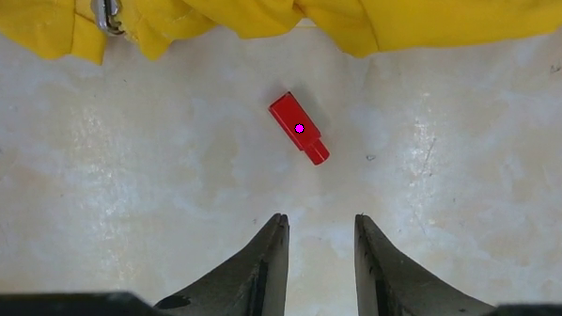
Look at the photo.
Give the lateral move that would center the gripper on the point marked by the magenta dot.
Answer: 0.4 in left
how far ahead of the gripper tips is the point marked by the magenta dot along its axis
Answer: 1.9 in
